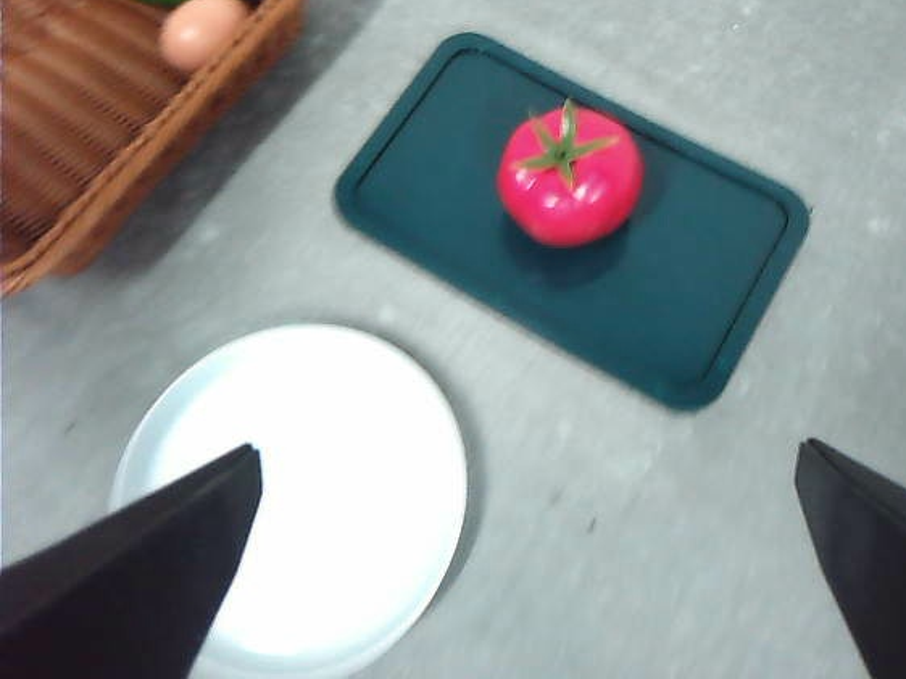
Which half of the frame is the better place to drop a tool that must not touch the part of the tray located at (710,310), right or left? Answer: Left
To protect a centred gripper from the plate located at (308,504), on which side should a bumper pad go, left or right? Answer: Left
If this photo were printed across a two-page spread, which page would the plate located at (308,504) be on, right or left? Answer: Left
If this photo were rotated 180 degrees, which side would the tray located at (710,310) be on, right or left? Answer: Left
